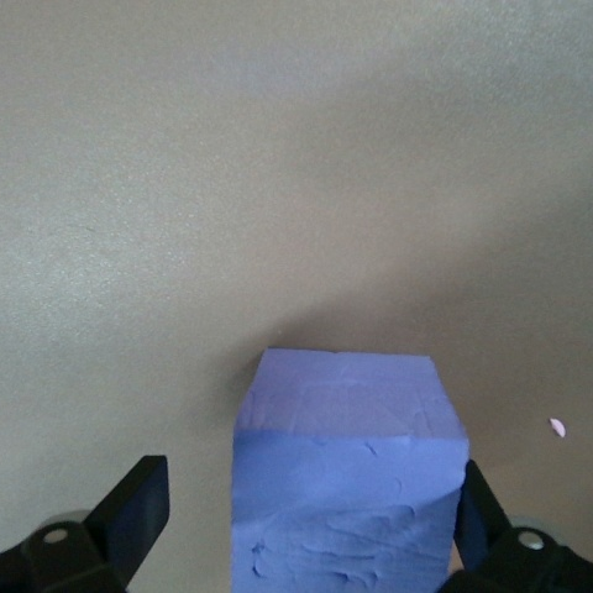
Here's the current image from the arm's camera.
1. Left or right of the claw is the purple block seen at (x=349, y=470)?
Right.
